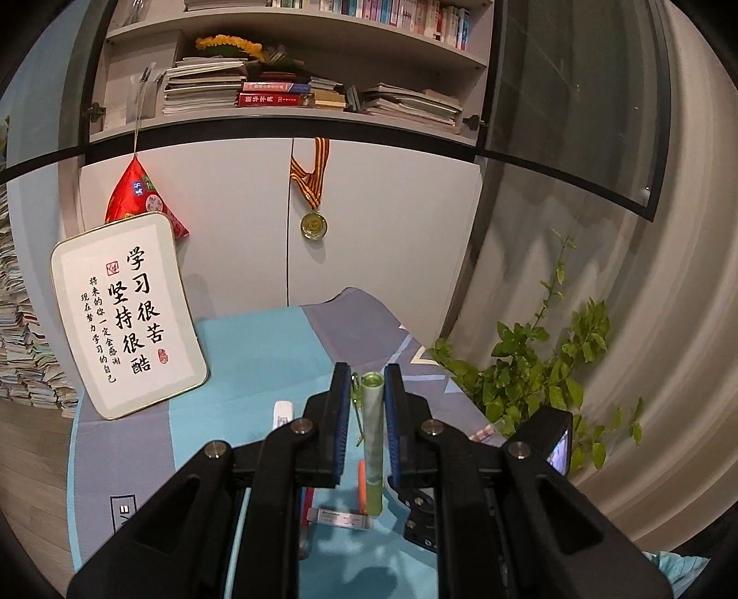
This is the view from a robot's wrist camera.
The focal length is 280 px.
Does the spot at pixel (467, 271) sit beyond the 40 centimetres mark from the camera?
yep
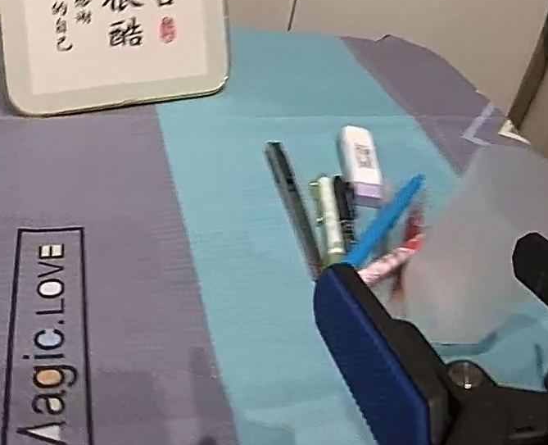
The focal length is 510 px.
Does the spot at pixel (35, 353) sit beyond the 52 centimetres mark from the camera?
nope
